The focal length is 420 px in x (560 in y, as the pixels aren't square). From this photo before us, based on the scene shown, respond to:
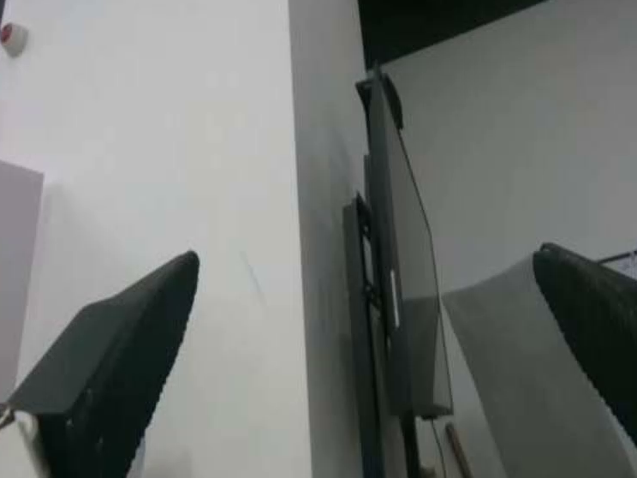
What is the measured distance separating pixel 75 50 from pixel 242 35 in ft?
2.203

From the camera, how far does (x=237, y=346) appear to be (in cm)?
91.0

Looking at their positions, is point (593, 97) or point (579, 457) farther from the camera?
point (593, 97)

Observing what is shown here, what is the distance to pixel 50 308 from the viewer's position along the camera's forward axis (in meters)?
1.183

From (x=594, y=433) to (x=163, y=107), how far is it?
5.137 ft

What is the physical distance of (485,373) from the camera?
5.563ft

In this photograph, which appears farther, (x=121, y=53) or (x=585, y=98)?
(x=585, y=98)

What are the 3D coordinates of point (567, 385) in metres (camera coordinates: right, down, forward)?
(0.846, 0.374, 1.397)

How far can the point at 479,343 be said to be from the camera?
5.463 feet

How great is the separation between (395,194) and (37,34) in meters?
1.393

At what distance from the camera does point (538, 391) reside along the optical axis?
1.505 m

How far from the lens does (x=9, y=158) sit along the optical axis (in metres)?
1.393

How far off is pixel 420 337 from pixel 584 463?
1.020m

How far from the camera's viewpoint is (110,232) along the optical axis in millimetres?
1122

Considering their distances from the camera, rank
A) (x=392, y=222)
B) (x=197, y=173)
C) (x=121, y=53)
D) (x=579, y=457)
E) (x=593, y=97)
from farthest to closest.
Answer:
(x=593, y=97), (x=579, y=457), (x=121, y=53), (x=197, y=173), (x=392, y=222)

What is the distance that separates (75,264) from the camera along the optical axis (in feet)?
3.816

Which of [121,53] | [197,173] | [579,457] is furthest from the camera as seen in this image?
[579,457]

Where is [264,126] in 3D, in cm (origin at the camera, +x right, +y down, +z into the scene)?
(-12.1, -19.3, 94.8)

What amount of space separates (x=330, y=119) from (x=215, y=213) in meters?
0.411

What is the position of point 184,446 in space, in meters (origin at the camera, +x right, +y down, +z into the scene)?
(-0.295, 0.344, 0.941)

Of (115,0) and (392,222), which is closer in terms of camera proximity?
(392,222)

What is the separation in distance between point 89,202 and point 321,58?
2.360 feet

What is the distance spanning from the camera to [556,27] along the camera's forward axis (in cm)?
257.6
